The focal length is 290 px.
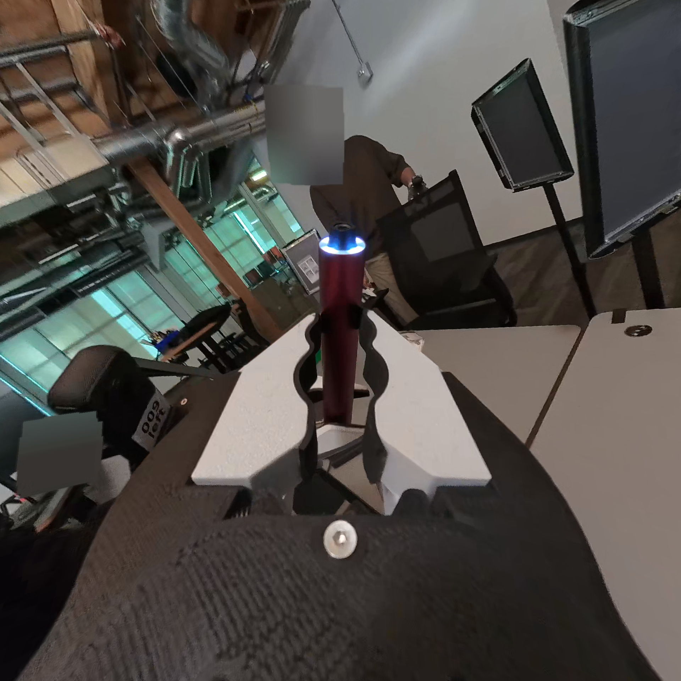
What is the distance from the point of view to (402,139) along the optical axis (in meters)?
2.920

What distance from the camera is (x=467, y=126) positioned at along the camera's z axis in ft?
8.125

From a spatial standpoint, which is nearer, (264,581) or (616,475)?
(264,581)

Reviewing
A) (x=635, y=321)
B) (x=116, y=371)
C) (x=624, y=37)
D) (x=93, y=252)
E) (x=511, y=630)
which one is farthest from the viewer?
(x=93, y=252)

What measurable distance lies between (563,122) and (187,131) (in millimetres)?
3117

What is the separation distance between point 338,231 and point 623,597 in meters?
0.458

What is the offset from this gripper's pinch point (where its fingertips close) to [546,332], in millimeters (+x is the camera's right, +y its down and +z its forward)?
(488, -5, 525)

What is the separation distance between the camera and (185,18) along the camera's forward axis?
1845 millimetres

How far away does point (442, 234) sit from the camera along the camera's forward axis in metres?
1.054

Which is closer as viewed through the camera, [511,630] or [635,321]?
[511,630]

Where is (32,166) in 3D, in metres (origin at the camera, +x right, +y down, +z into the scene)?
(-2.446, -1.382, 2.266)

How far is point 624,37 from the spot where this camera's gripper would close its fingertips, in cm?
55.4

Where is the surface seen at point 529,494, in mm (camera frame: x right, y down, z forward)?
(40, 32, 60)

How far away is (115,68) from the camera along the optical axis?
7.749 ft

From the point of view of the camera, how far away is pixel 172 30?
73.70 inches

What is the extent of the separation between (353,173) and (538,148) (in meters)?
0.865

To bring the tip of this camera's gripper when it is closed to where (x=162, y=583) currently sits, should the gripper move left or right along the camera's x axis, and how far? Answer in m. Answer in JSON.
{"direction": "left", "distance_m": 0.028}

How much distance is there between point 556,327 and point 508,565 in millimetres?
795

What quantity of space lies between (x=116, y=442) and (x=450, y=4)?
330.3cm

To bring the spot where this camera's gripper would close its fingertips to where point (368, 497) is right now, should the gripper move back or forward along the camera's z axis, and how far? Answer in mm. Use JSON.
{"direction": "forward", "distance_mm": 441}

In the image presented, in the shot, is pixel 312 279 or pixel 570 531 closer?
pixel 570 531

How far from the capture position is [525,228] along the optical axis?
2.711m

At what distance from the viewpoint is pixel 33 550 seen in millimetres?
249

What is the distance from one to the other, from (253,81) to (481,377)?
4097mm

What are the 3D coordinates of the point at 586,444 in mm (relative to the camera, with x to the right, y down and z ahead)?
(362, 153, 420)

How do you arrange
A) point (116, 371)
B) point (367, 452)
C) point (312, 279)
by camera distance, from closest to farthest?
point (367, 452) → point (116, 371) → point (312, 279)

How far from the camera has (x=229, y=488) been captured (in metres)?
0.061
